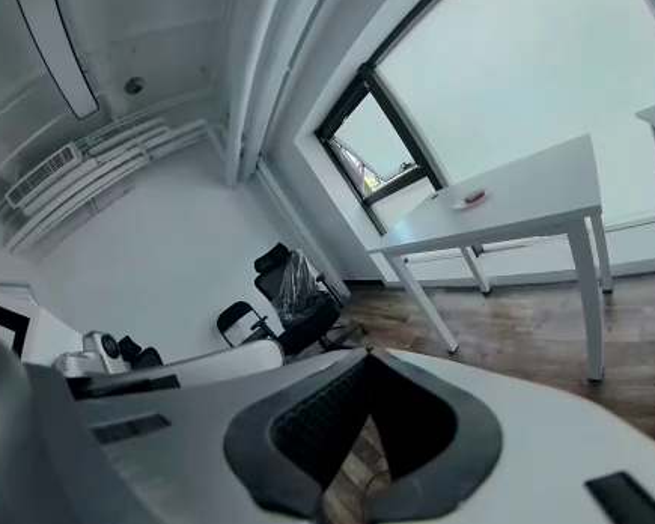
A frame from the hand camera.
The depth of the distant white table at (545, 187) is four hundred twenty-one millimetres.
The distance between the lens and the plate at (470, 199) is six hundred eighty-eight millimetres.
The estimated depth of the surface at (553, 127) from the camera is six hundred ninety-three millimetres.
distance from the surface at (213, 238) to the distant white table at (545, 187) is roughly two thousand nine hundred thirty-three millimetres
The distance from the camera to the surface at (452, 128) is one thousand one hundred fifty-five millimetres.
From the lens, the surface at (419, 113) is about one thousand two hundred fifty-nine millimetres away.
